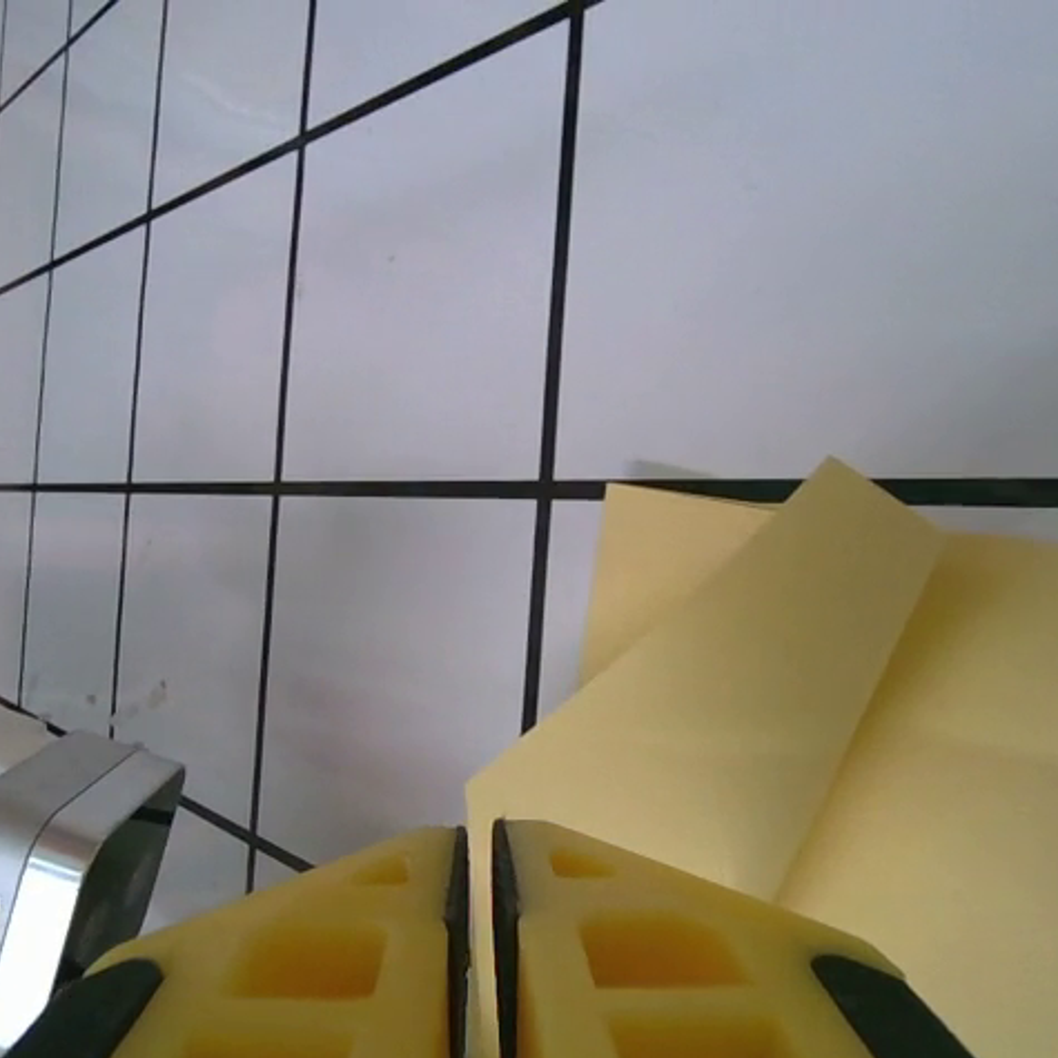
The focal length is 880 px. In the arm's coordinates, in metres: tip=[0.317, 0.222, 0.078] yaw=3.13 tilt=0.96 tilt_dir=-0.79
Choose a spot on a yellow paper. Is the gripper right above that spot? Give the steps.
Yellow paper: pixel (698, 751)
Where the gripper would land: (754, 805)
Error right in the picture ≈ -0.009 m
Error up in the picture ≈ 0.008 m
Picture right, in the arm's axes = (cos(yaw), sin(yaw)) = (cos(3.13), sin(3.13)) = (-1.000, 0.012)
Picture up, in the arm's axes = (-sin(yaw), cos(yaw)) = (-0.012, -1.000)
Move = error right · picture right + error up · picture up = -0.009 · (-1.000, 0.012) + 0.008 · (-0.012, -1.000) = (0.009, -0.008) m
New position = tip + move = (0.317, 0.222) + (0.009, -0.008) = (0.326, 0.214) m
Length of the move = √(0.009² + (-0.008)²) = 0.012 m
Lined up (within 0.02 m)? 0.012 < 0.02, so yes
